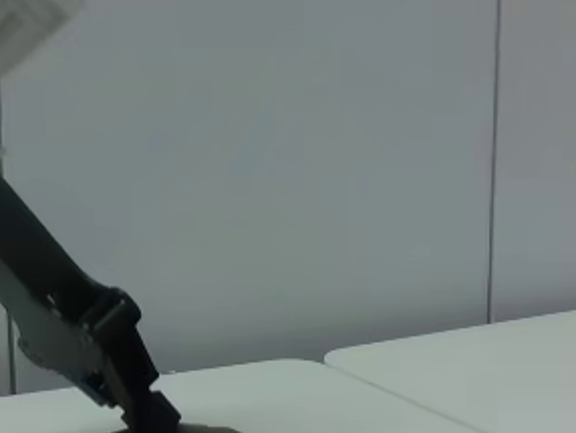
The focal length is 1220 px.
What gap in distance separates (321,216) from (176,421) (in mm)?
297

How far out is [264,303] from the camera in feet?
3.074

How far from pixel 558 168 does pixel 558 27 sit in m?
0.115

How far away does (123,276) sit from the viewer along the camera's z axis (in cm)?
88.0

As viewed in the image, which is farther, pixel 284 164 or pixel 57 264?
pixel 284 164

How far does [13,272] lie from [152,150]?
310 millimetres

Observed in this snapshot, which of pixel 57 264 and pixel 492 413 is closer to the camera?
pixel 57 264

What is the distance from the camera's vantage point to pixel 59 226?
2.797ft

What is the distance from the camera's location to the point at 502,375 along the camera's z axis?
0.855 metres

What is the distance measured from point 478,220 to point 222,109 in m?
0.248

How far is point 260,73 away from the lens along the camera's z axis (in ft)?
2.960

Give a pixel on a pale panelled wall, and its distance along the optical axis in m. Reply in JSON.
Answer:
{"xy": [337, 55], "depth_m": 0.928}

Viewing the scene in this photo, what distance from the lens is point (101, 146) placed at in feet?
2.813

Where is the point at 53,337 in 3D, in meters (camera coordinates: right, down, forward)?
(-0.118, 0.061, 0.607)

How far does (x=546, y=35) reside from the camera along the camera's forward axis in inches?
39.66

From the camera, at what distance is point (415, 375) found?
851mm

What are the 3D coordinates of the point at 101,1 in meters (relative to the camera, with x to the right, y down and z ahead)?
(-0.128, -0.148, 0.840)

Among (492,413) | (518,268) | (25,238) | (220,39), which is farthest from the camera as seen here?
(518,268)
